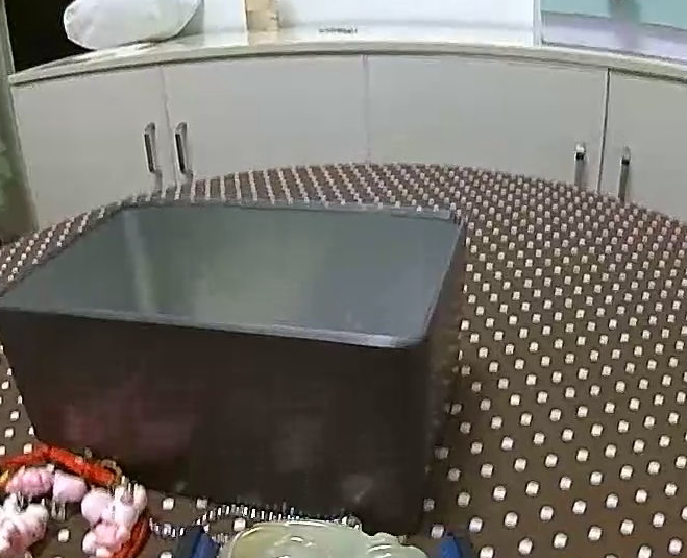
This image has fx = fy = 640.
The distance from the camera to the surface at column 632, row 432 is 8.6 in.
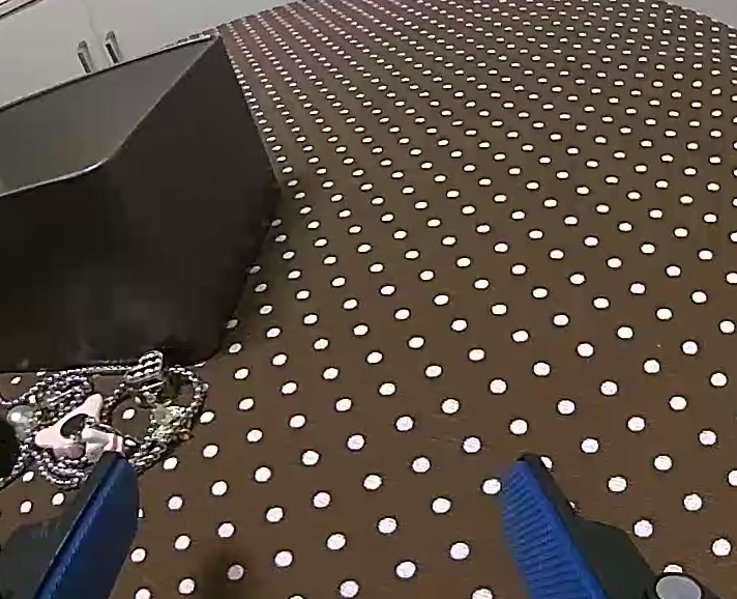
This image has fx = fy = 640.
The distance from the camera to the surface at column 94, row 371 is 7.5 in.
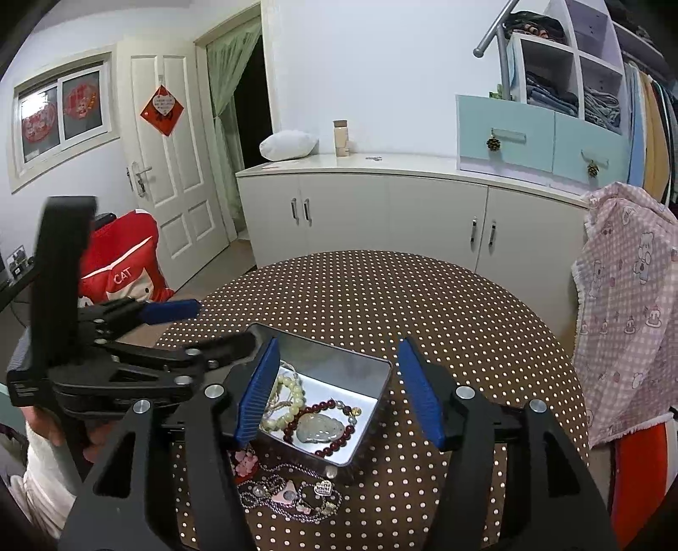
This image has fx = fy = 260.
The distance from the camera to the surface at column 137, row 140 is 45.6 in.
